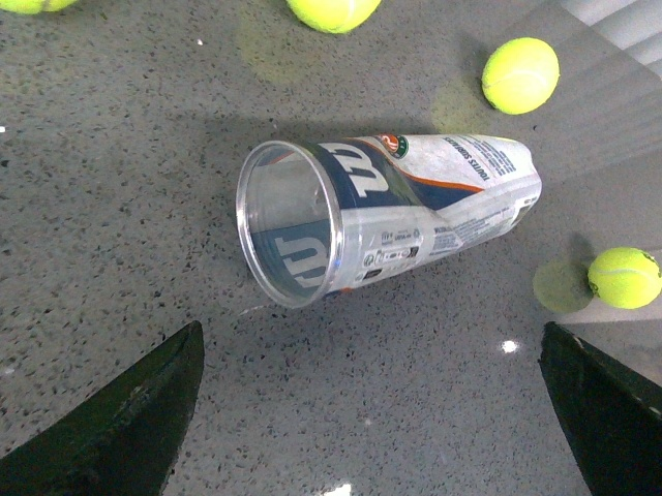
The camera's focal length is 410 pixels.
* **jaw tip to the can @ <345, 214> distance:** 2.7 inches.
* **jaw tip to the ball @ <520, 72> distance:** 14.3 inches.
